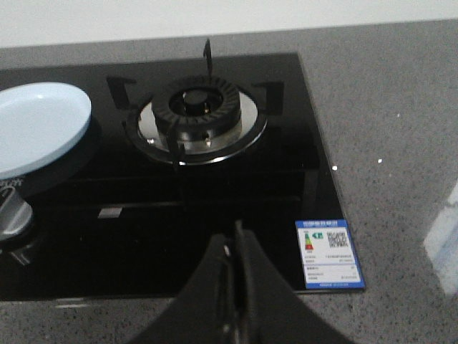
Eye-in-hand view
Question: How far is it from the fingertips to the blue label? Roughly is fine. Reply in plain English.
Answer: The fingertips are 214 millimeters from the blue label.

